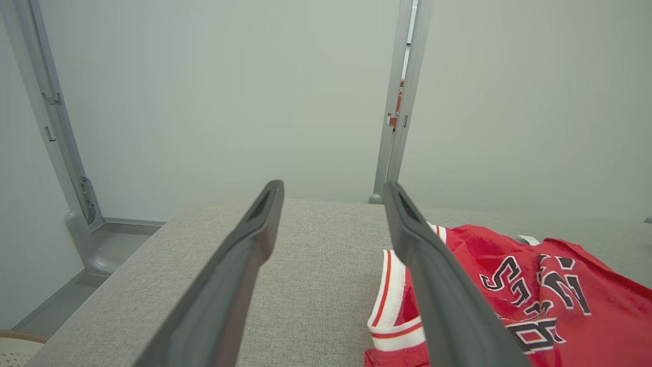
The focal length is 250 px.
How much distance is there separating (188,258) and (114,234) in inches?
32.72

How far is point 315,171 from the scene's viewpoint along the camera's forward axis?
80.4cm

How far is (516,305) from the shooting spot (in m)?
0.278

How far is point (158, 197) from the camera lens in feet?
2.809

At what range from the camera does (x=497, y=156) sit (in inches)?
29.73

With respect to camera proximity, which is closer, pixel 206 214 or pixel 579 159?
pixel 206 214

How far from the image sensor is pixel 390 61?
67.2 cm

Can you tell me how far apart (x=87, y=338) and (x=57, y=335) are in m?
0.039

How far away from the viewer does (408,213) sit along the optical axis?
0.290 ft

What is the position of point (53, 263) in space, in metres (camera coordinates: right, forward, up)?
(-0.669, 0.572, -0.213)

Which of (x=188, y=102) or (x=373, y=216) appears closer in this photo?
(x=373, y=216)

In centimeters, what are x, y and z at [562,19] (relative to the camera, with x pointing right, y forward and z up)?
(61.5, 60.5, 40.8)

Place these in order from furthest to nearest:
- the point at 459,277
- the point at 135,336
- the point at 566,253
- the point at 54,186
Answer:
the point at 54,186, the point at 566,253, the point at 135,336, the point at 459,277

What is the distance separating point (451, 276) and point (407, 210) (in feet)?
0.093

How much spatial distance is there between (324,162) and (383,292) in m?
0.584

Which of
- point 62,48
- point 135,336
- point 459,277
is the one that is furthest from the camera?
point 62,48

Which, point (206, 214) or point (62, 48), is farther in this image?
point (62, 48)

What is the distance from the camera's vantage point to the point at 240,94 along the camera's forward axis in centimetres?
71.9

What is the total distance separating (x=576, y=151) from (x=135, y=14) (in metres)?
1.342

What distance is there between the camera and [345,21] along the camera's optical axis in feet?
2.099

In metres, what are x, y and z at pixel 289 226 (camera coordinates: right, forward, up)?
(-0.061, 0.413, -0.083)

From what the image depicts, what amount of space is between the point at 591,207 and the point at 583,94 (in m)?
0.406

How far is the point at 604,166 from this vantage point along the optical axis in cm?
74.9
